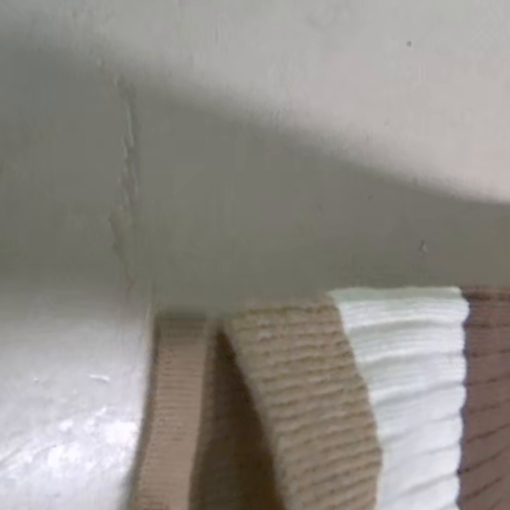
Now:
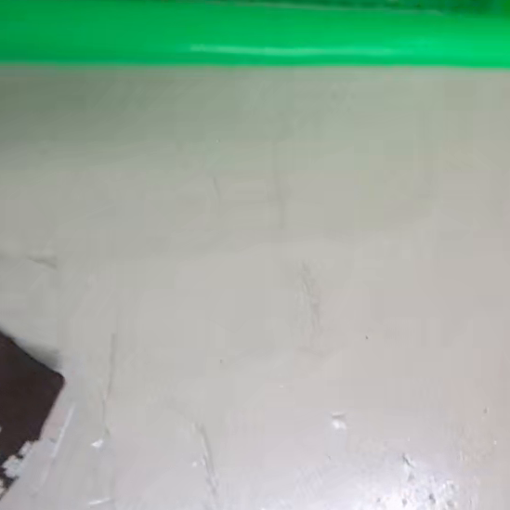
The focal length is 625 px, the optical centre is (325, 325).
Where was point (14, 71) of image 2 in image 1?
out of view
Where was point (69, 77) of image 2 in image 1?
out of view
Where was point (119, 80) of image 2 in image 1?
out of view
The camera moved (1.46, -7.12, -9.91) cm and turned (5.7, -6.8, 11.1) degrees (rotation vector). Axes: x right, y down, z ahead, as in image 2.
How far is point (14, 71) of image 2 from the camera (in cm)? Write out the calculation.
Match in image 1: out of view, so can't triangulate
Depth by eye ≈ 23.1 cm
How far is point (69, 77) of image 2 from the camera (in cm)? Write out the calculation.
Match in image 1: out of view, so can't triangulate
Depth by eye ≈ 23.7 cm
